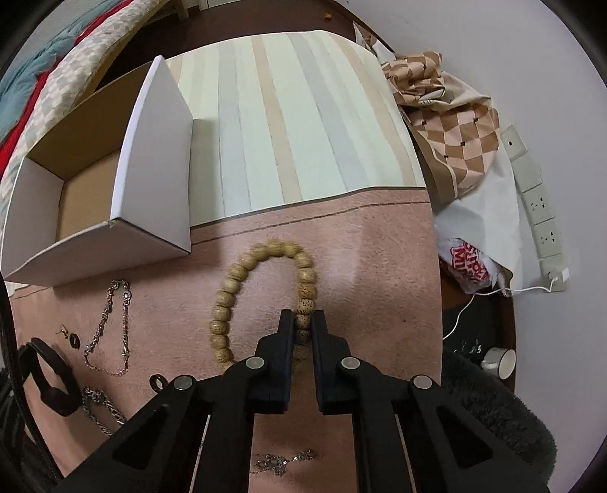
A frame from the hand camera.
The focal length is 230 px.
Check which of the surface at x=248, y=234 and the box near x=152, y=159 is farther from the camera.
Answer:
The surface at x=248, y=234.
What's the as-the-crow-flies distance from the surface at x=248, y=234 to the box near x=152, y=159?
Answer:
7.2 cm.
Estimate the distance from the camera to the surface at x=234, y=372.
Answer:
7.4 cm.
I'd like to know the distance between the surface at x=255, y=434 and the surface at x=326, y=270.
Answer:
11.5 cm.
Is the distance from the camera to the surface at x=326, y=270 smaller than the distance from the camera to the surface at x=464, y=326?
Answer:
Yes.
